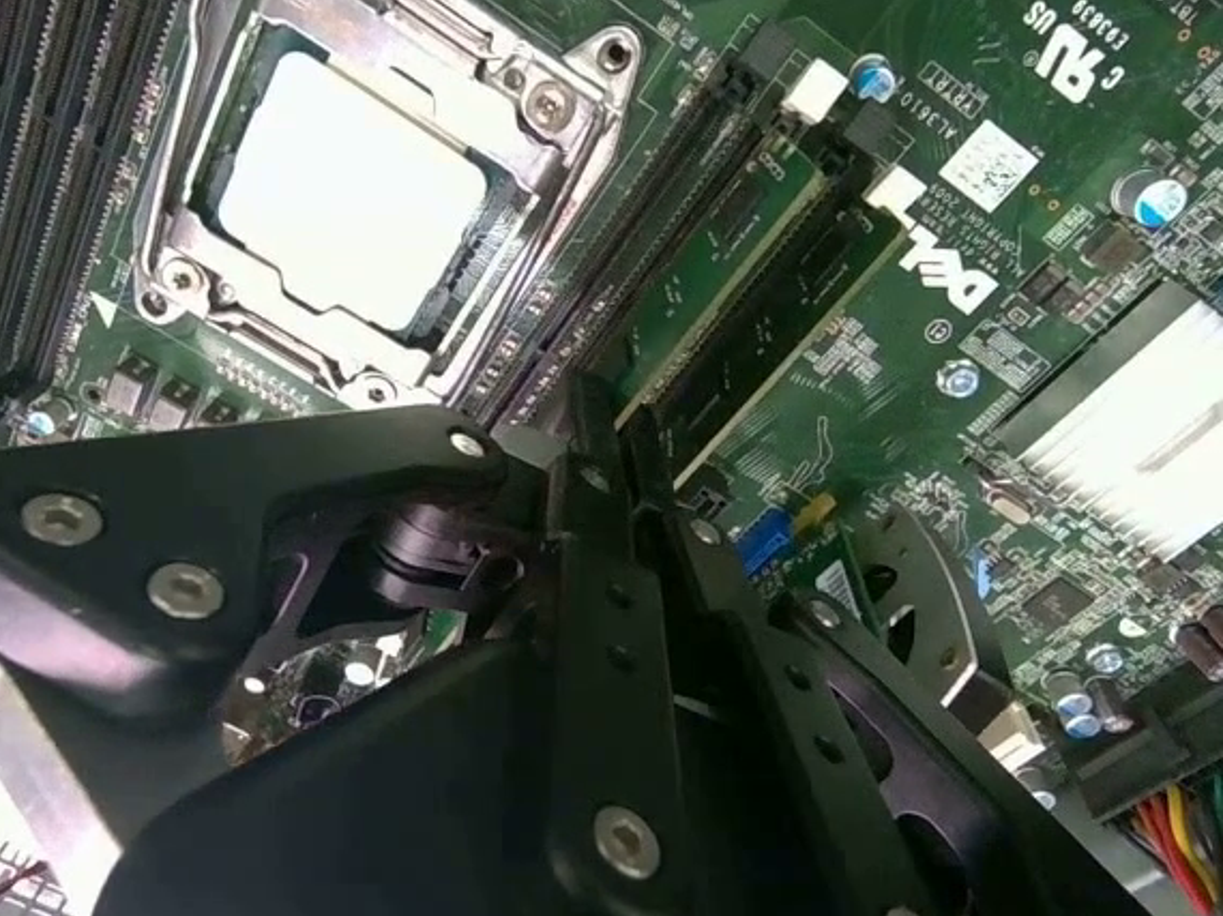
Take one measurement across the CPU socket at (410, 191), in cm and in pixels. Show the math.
Physical size ≈ 7.7 cm
Edges: (174, 115), (560, 240)
Size in pixels = √((560 − 174)² + (240 − 115)²) = 406 px
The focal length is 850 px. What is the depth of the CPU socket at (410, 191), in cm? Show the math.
Depth = focal length × physical size ÷ size in pixels = 850 × 7.7 ÷ 406 = 16.1 cm
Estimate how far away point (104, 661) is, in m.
0.07
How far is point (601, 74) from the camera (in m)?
0.15
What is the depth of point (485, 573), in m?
0.12
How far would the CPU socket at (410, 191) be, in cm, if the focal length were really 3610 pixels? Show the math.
Depth = focal length × physical size ÷ size in pixels = 3610 × 7.7 ÷ 406 = 68.5 cm
